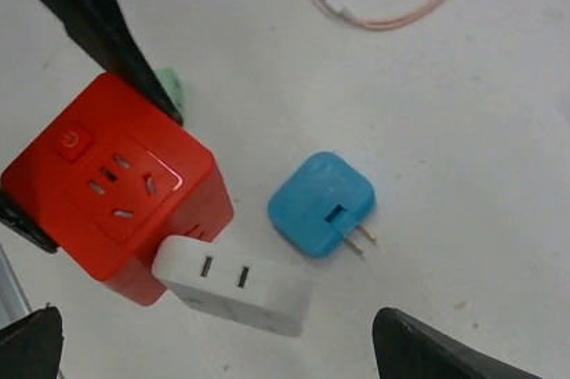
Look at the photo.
**Question:** Does moving the red cube socket rightward, as the camera sees it, eat into the gap between it and the plug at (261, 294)?
**Answer:** yes

**Question:** If a tool must reach the plug from the side not facing the red cube socket, is that left or right, from the camera's view?
**Answer:** right

